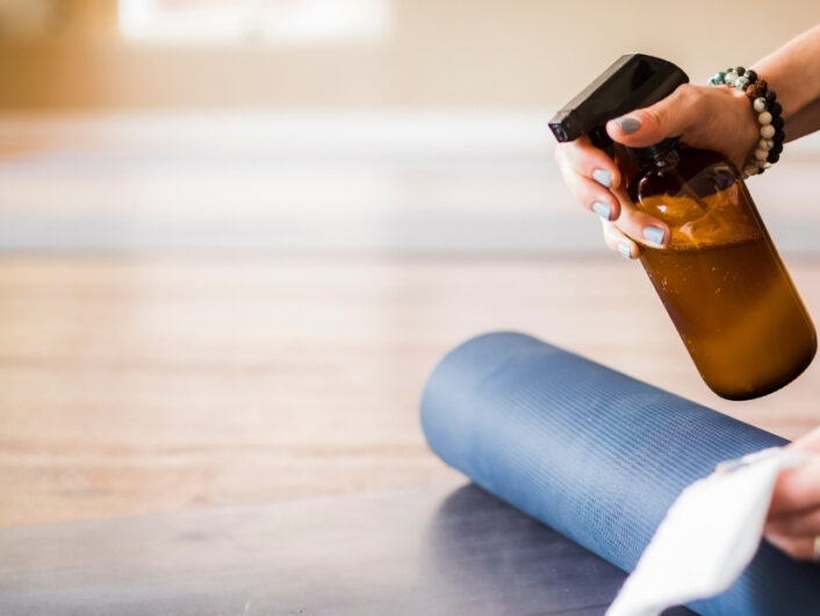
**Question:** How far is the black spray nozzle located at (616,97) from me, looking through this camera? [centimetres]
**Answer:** roughly 126.6 centimetres

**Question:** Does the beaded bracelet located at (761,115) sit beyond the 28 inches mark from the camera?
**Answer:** yes

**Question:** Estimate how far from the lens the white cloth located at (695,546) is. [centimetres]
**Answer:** roughly 111.9 centimetres

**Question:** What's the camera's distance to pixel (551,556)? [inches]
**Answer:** roughly 57.9 inches

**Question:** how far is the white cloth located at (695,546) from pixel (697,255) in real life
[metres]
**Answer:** roughly 0.254 metres

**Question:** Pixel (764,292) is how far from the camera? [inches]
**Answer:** roughly 52.4 inches

